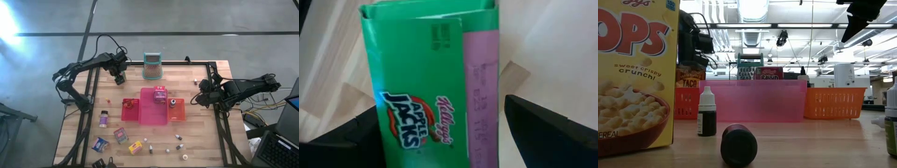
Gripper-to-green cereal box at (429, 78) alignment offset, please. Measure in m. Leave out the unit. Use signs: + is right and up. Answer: (-0.012, 0.032)
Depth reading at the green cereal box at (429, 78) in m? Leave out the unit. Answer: 0.058
